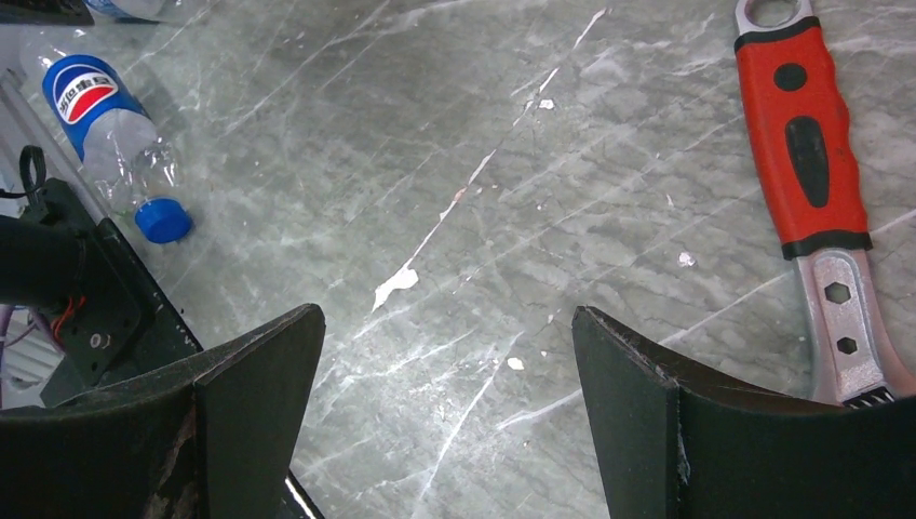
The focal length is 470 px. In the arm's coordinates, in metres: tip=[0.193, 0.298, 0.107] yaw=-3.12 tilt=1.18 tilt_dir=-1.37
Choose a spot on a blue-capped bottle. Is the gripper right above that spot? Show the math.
Blue-capped bottle: at (112, 134)
Going straight down, the gripper lands at: (529, 343)
Gap right in the image ≈ -0.287 m
Gap up in the image ≈ 0.151 m
Image right, in the arm's axes = (cos(yaw), sin(yaw)) = (cos(-3.12), sin(-3.12)) = (-1.000, -0.022)
Image up, in the arm's axes = (-sin(yaw), cos(yaw)) = (0.022, -1.000)
Move = gap right × image right + gap up × image up = -0.287 × (-1.000, -0.022) + 0.151 × (0.022, -1.000) = (0.290, -0.145) m
Goal = tip + move = (0.193, 0.298) + (0.290, -0.145) = (0.483, 0.153) m
Length of the move = √(0.290² + (-0.145)²) = 0.324 m
Lined up (within 0.02 m)? 0.324 ≥ 0.02, so no
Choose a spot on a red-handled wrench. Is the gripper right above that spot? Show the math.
Red-handled wrench: at (808, 162)
Going straight down, the gripper lands at: (529, 343)
Gap right in the image ≈ 0.126 m
Gap up in the image ≈ 0.068 m
Image right, in the arm's axes = (cos(yaw), sin(yaw)) = (cos(-3.12), sin(-3.12)) = (-1.000, -0.022)
Image up, in the arm's axes = (-sin(yaw), cos(yaw)) = (0.022, -1.000)
Move = gap right × image right + gap up × image up = 0.126 × (-1.000, -0.022) + 0.068 × (0.022, -1.000) = (-0.125, -0.071) m
Goal = tip + move = (0.193, 0.298) + (-0.125, -0.071) = (0.068, 0.227) m
Length of the move = √((-0.125)² + (-0.071)²) = 0.144 m
Lined up (within 0.02 m)? 0.144 ≥ 0.02, so no
